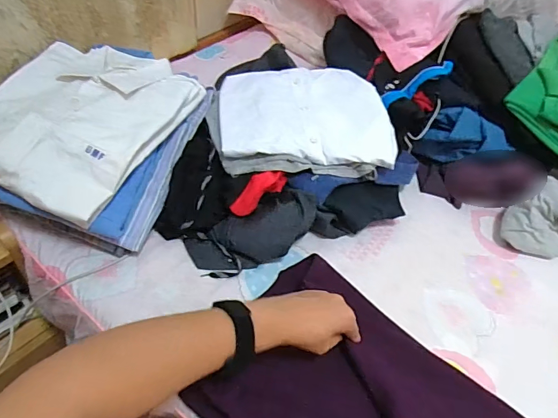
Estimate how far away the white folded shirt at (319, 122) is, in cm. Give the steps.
Opposite edges: (217, 126), (393, 126)
Real size ≈ 29.2 cm
Size in pixels = 393 - 217 = 176 px
Focal length ≈ 410 px
Depth = focal length × real size / size in pixels = 410 × 29.2 / 176 = 68.0 cm
